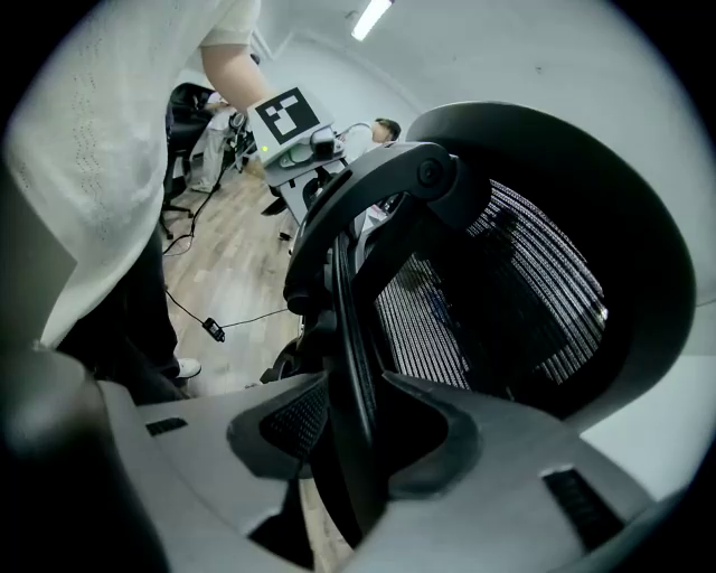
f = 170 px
I'm trying to figure out if the point at (324, 133) or the point at (258, 264) is closer to the camera. Which? Answer in a sentence. Looking at the point at (324, 133) and the point at (258, 264), what sits nearer the lens is the point at (324, 133).
Could you work out the distance between the point at (242, 240) and the point at (219, 373)? Answer in a sentence. The point at (242, 240) and the point at (219, 373) sit about 1.08m from each other.
What's the distance to the point at (242, 240) from the camera position? Answer in a sentence. The z-distance from the camera to the point at (242, 240) is 1.26m.
Guess how far the point at (219, 373) is from the lens. Tell me briefly. The depth at the point at (219, 373) is 0.65m.
What's the distance to the point at (214, 217) from the camera position? Answer in a sentence. The distance between the lens and the point at (214, 217) is 1.21m.
Do you think the point at (229, 231) or the point at (328, 171) is closer to the camera? Answer in a sentence. Comparing how far the point at (229, 231) and the point at (328, 171) are from the camera, the nearer is the point at (328, 171).
